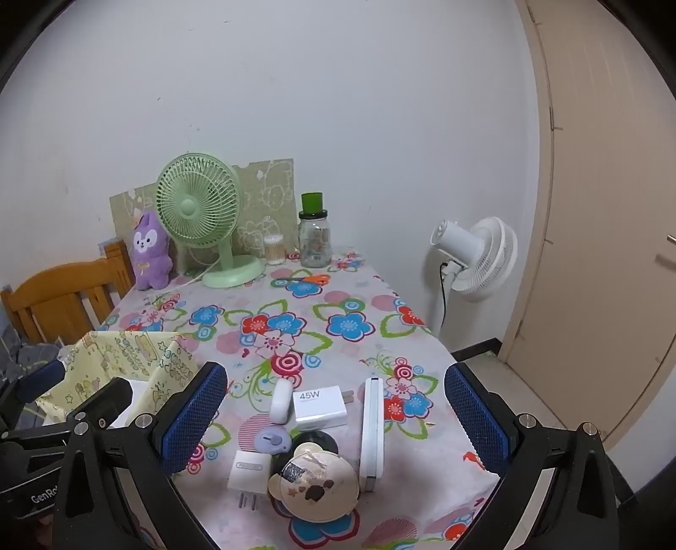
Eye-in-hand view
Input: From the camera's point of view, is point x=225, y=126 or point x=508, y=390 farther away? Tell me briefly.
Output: Point x=508, y=390 sits farther back.
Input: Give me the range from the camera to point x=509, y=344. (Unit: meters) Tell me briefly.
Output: Depth: 1.175 meters.
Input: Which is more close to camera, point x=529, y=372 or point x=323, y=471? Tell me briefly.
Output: Pretty sure it's point x=323, y=471.
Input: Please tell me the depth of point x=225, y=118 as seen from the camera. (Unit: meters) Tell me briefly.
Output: Roughly 0.554 meters from the viewpoint.
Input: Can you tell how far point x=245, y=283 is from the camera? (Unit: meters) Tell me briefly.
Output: Point x=245, y=283 sits about 0.607 meters away.
